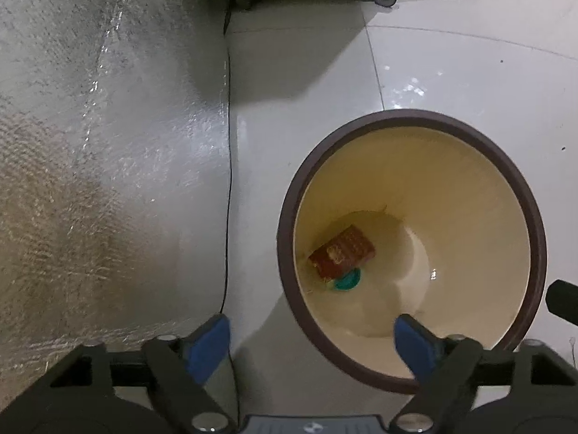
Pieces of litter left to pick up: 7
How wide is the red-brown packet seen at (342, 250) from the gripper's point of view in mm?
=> Around 56 mm.
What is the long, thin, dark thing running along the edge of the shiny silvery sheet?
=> It looks like a thin cable or cord.
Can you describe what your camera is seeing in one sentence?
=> I'm looking down into a round, cream-coloured container with a dark brown rim, holding a red-brown packet and a small teal item, on a pale tiled floor beside a shiny silvery sheet.
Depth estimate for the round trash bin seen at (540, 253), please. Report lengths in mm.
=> Around 272 mm.
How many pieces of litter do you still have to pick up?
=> 7 pieces
